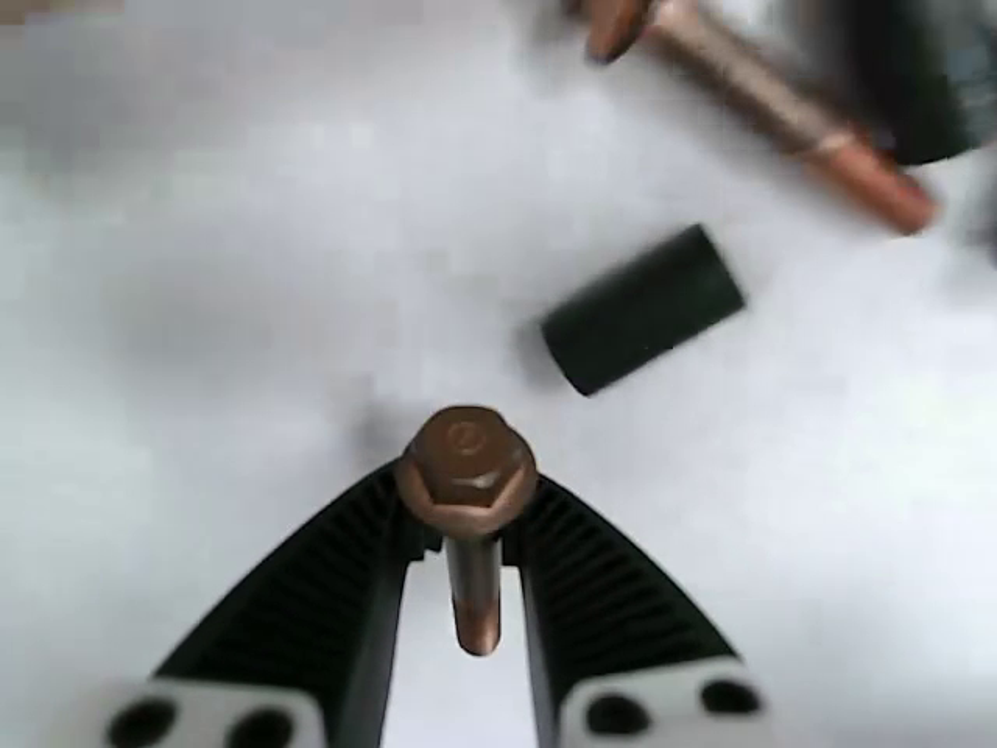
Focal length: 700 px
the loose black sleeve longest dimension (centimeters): 3.5
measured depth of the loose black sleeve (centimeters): 12.6
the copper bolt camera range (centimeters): 10.0
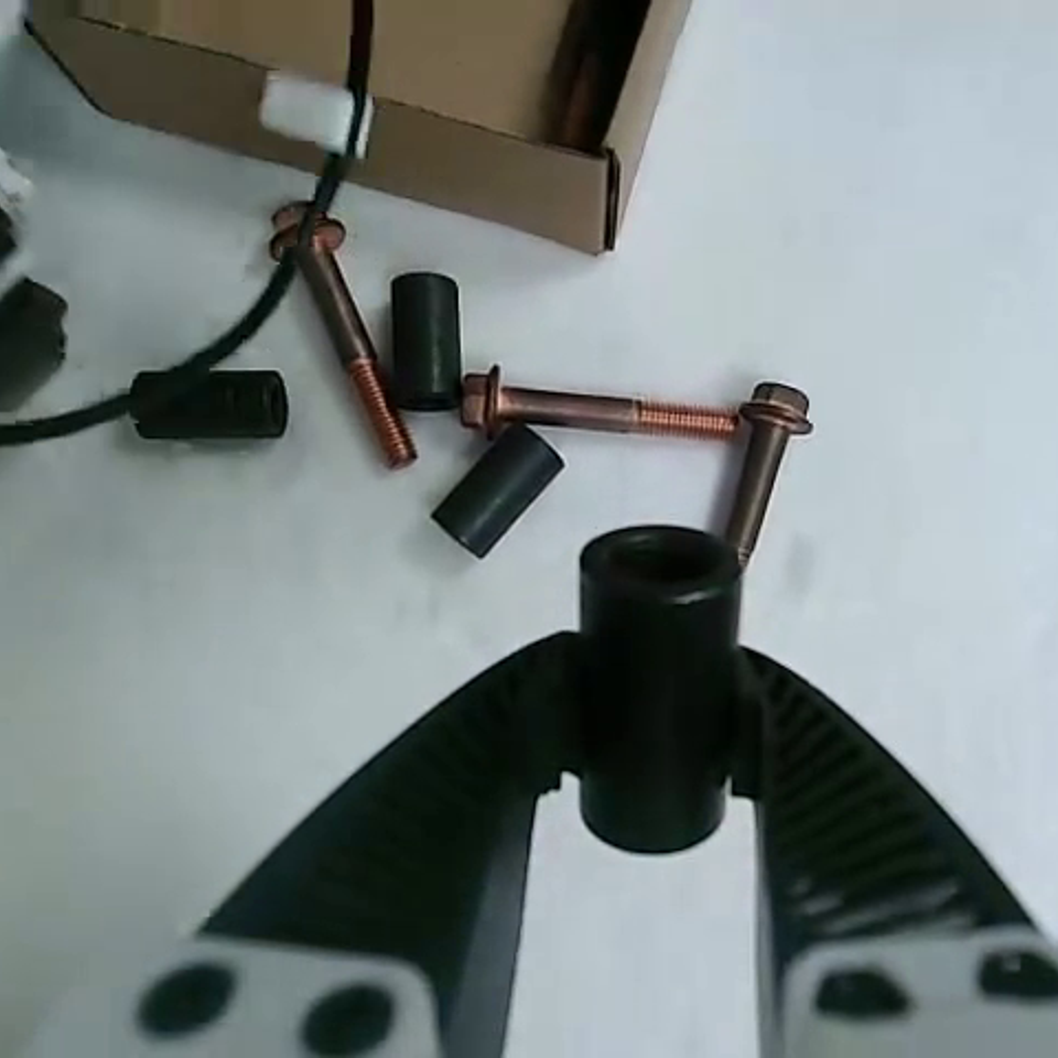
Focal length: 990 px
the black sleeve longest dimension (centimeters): 4.2
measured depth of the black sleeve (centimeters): 11.8
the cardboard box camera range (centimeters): 23.6
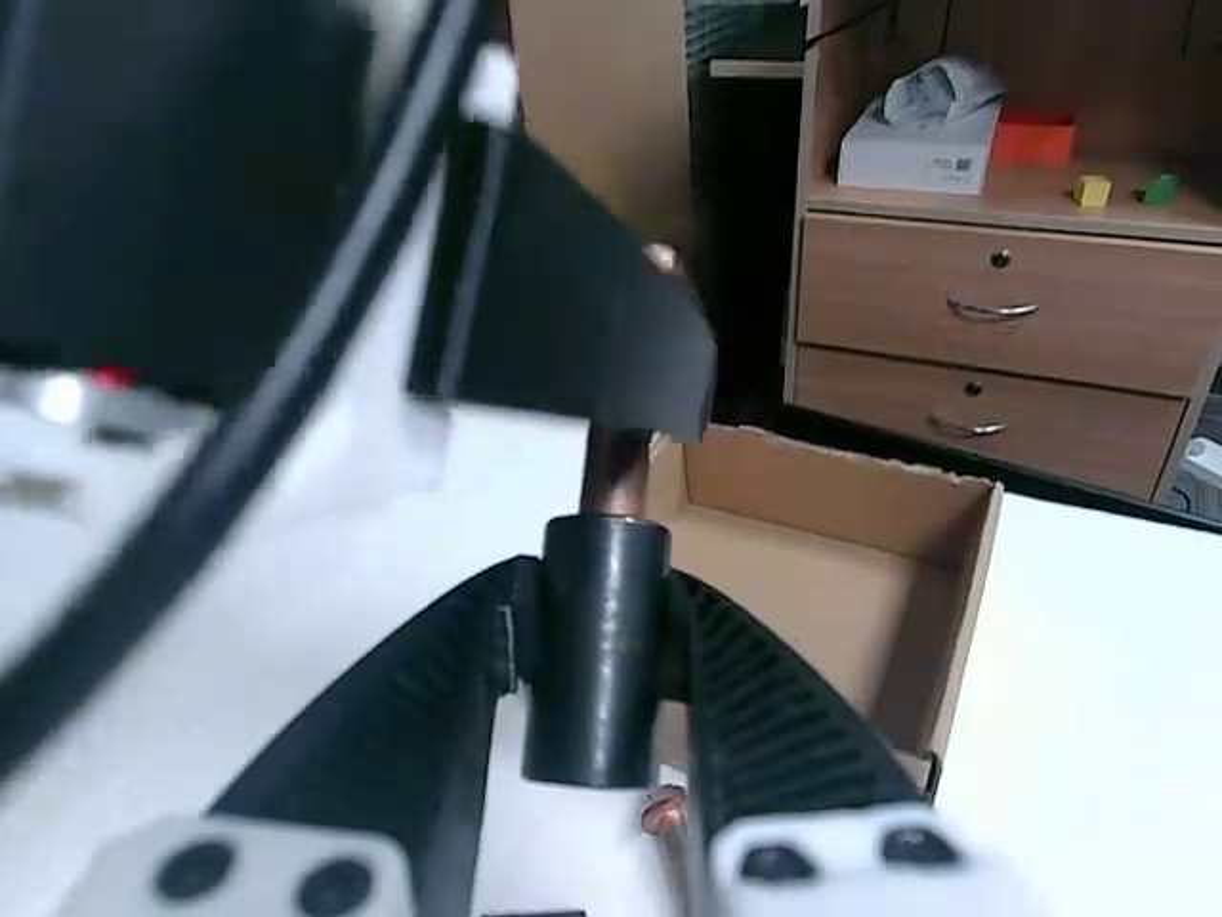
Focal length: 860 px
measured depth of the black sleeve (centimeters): 12.5
